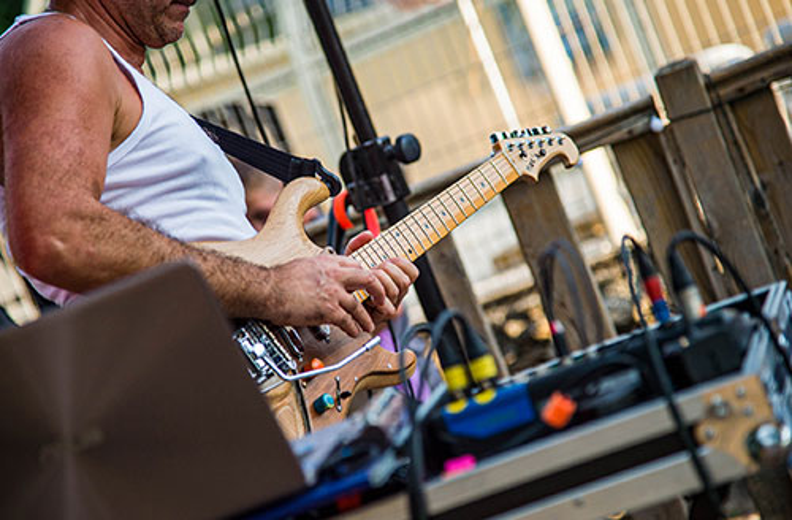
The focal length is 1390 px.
Say the depth of the black strap at (270, 157). In m, please.
=> Around 3.03 m
Is the camera more than 2 m away from the electric guitar?
=> Yes
The guitar bridge: more than 1 m from the lens or not?
=> Yes
How much distance lies between the guitar bridge at (266, 351) and the black strap at (270, 157), point to point (m)?
=> Around 0.61 m
